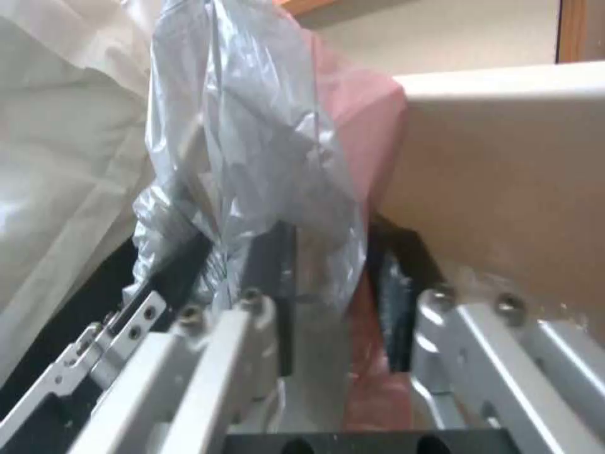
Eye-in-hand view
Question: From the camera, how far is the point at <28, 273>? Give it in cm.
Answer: 26.3 centimeters

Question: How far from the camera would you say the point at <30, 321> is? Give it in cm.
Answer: 27.3 centimeters

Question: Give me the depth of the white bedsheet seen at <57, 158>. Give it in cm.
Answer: 30.8 centimeters

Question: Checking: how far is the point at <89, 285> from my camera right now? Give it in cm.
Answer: 30.8 centimeters

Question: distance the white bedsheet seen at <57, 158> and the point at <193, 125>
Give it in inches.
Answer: 10.3 inches

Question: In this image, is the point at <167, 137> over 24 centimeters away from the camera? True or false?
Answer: False

